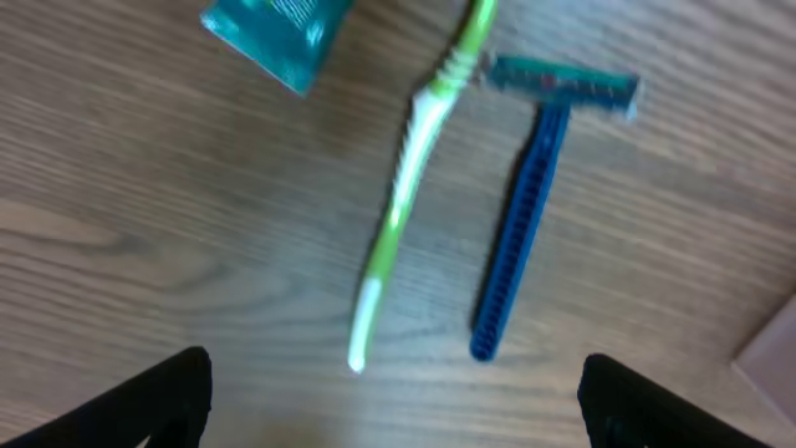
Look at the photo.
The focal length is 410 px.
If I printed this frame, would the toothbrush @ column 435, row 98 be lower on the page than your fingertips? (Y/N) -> N.
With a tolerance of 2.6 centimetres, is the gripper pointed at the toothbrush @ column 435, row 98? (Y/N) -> N.
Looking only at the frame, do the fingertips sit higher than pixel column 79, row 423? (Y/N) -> Y.
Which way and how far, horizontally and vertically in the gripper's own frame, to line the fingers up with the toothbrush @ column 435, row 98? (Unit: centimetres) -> You'd move 1.2 centimetres right and 5.2 centimetres up.
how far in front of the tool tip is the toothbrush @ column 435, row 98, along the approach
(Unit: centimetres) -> About 6.2 centimetres, forward only.
